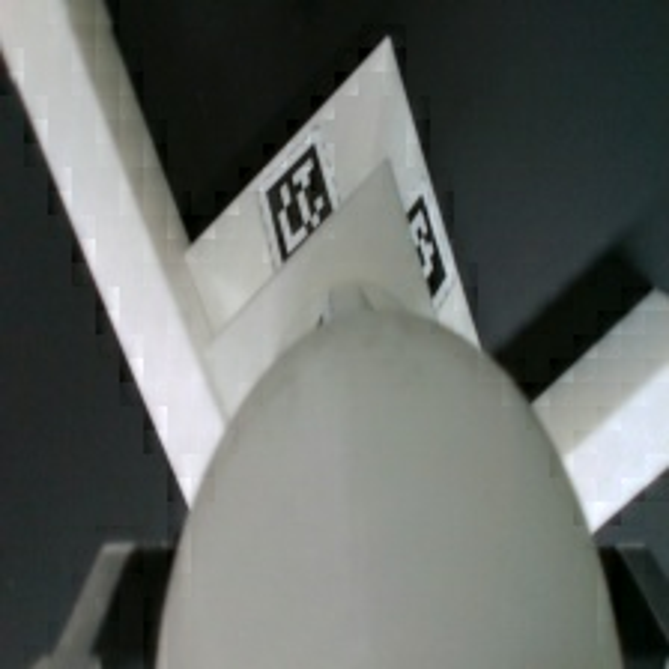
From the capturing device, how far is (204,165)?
18.0 cm

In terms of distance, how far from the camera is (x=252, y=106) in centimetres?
17.7

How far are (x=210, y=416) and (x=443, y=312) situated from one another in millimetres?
88

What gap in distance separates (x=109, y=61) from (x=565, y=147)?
166mm

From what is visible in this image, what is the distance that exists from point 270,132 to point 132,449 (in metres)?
0.094

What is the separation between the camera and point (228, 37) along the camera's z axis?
173 mm

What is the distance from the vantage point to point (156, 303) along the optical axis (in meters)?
0.158

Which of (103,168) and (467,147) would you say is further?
(467,147)

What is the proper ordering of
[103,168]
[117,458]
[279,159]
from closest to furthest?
[103,168]
[279,159]
[117,458]

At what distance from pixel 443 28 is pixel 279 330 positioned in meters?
0.086

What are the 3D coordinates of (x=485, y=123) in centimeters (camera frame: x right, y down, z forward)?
(5.5, -4.3, 17.7)

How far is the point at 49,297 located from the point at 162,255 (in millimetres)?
62

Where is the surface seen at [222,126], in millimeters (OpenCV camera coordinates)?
(-44, -43, 178)

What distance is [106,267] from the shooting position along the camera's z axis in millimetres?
156

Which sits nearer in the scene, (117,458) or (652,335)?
(652,335)

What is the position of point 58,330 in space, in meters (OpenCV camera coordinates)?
(-0.112, 0.000, 0.190)

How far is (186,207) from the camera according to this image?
0.183 metres

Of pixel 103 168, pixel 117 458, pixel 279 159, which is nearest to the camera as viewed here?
pixel 103 168

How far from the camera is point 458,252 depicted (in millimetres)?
184

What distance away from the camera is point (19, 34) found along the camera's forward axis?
0.478ft

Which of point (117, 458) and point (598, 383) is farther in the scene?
point (117, 458)

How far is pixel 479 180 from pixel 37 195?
0.169 meters

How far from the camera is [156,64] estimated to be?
0.175 m
